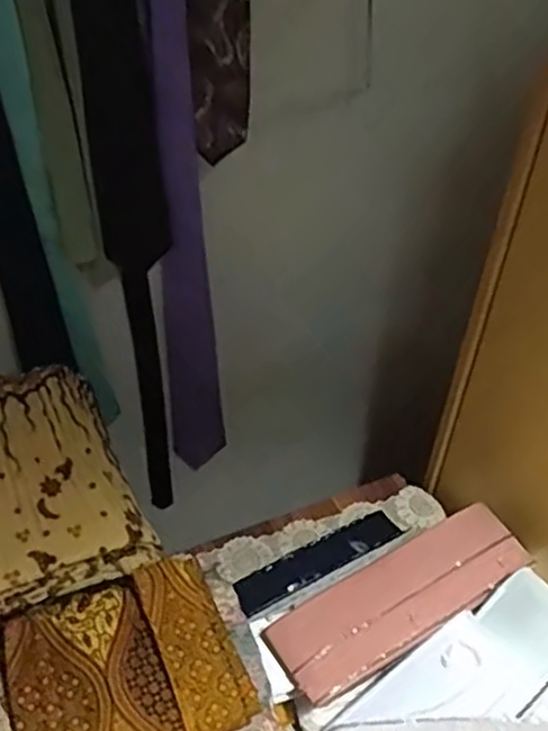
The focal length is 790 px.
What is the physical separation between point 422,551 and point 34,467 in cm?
41.5

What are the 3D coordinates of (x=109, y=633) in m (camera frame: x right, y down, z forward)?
(-0.147, 0.240, 0.688)

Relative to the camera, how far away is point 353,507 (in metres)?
1.05

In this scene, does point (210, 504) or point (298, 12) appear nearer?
point (298, 12)

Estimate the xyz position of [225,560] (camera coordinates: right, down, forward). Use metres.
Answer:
(-0.061, 0.245, 0.973)

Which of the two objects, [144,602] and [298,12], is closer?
[144,602]

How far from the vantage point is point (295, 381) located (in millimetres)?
1239

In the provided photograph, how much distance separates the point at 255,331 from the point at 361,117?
33.4 cm

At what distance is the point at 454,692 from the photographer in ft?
2.50

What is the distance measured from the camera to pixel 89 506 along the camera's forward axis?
0.75 meters

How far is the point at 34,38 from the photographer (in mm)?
843

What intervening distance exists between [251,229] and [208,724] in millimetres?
613

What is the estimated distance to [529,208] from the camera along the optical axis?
31.54 inches

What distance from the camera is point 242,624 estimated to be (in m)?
0.75

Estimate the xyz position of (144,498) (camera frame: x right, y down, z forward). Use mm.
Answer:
(-214, 222, 1290)

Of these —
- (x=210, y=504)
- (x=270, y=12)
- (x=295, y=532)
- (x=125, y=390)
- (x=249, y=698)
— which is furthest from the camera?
(x=210, y=504)

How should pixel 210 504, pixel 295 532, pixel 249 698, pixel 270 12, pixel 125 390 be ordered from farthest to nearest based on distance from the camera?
pixel 210 504, pixel 125 390, pixel 295 532, pixel 270 12, pixel 249 698

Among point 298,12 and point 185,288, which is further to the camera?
point 185,288

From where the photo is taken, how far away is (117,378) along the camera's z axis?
1158mm

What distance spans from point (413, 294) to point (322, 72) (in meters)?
0.39

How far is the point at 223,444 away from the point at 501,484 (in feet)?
1.46

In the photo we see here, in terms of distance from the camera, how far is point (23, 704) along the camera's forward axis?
651 mm

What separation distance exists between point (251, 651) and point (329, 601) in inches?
4.68
